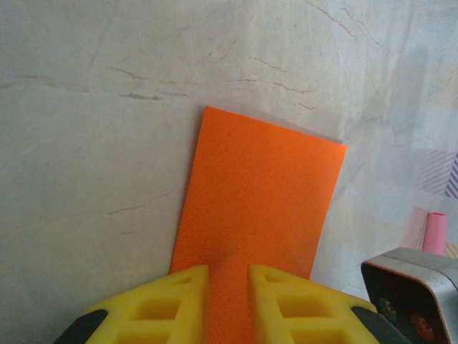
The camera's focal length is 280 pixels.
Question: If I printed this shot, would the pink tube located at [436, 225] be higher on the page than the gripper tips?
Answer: Yes.

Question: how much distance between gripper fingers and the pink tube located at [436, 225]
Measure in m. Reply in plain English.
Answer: Measured from the fingertips, the pink tube located at [436, 225] is 0.437 meters away.

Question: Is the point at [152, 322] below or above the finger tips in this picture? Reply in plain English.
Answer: The point at [152, 322] appears below the finger tips in the picture.

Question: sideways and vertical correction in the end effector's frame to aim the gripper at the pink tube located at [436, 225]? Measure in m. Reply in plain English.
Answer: To center the pink tube located at [436, 225] on the tool axis, the gripper moves 0.307 meters right and 0.172 meters down.

